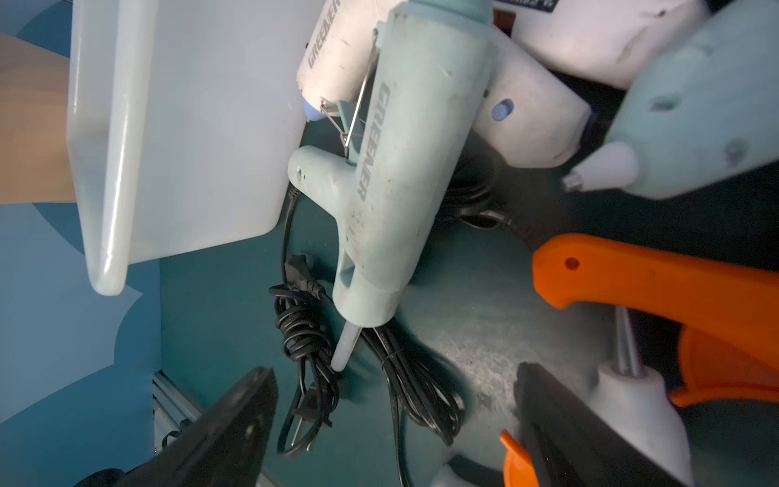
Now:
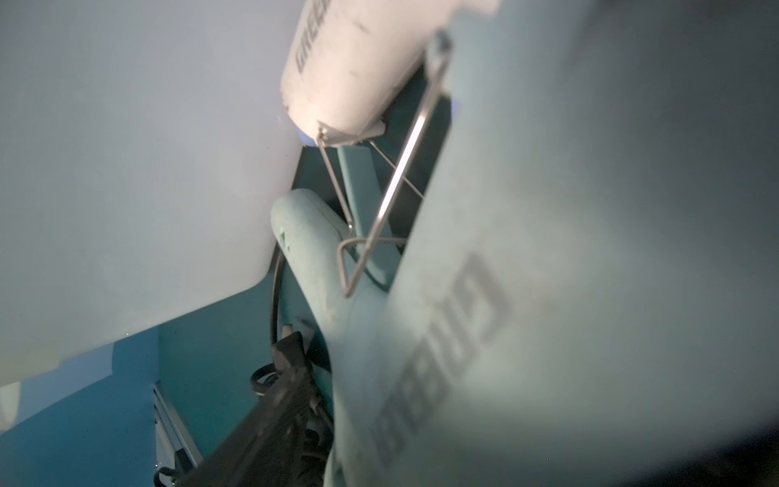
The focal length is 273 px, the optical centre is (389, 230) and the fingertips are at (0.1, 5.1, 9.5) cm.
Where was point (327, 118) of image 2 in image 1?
[326, 94]
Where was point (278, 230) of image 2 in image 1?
[294, 171]
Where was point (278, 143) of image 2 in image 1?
[289, 120]
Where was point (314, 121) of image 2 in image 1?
[318, 97]
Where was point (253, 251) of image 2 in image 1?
[269, 199]
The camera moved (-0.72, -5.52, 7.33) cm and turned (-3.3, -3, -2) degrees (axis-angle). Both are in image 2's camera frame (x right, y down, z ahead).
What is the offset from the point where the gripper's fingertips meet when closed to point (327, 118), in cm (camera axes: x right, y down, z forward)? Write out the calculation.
In image 1: (326, 94)
Lens distortion: small, but non-square pixels can throw off triangulation
Depth ≈ 10.3 cm
Right of the camera ≈ -2.4 cm
Down from the camera ≈ -3.9 cm
From the fingertips = (right, down, depth) - fingertips = (-2.4, -3.9, 10.3) - (0.1, 5.1, 9.5) = (-2.5, -9.0, 0.8) cm
If I closed now, would that point be between the fingertips? no
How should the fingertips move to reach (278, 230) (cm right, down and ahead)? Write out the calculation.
In image 1: (294, 171)
Lens distortion: small, but non-square pixels can throw off triangulation
Depth ≈ 12.3 cm
Right of the camera = (x - centre x) * depth / focal length = (278 - 389) * 12.3 / 273 = -5.0 cm
Down from the camera = (y - centre y) * depth / focal length = (230 - 230) * 12.3 / 273 = 0.0 cm
From the fingertips = (right, down, depth) - fingertips = (-5.0, 0.0, 12.3) - (0.1, 5.1, 9.5) = (-5.1, -5.1, 2.8) cm
If I closed now, would that point be between the fingertips? no
